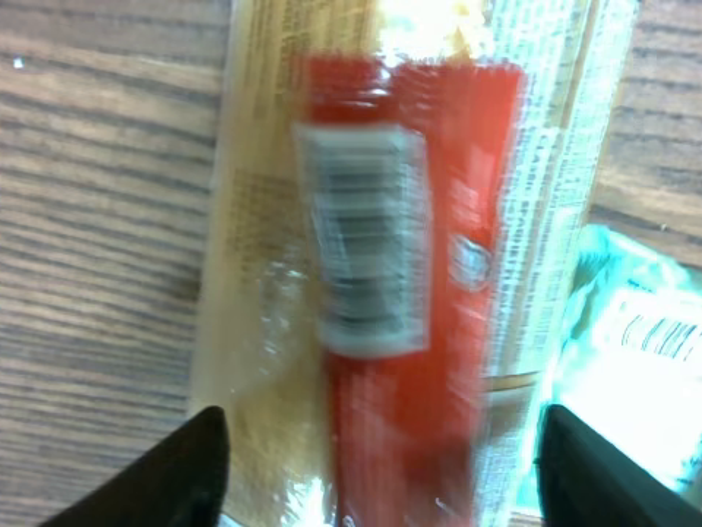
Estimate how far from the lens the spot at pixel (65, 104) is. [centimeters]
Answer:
12
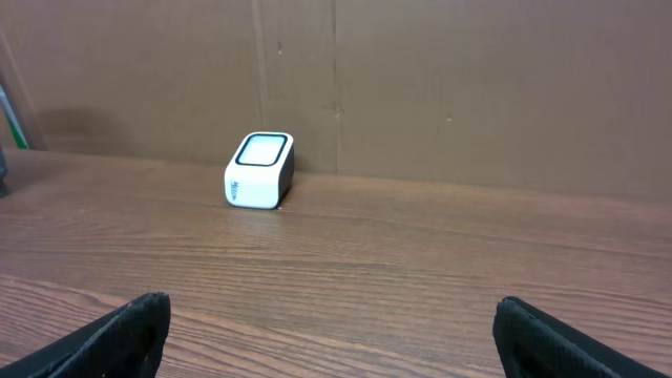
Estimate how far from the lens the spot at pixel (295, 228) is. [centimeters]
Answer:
48
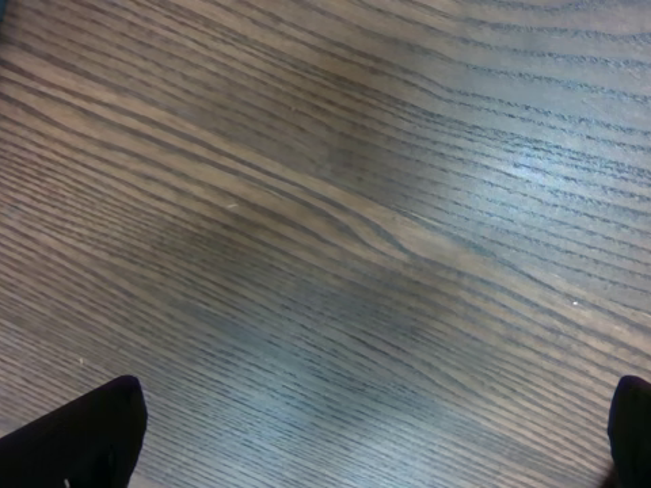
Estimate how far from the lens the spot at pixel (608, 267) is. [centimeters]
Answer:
16
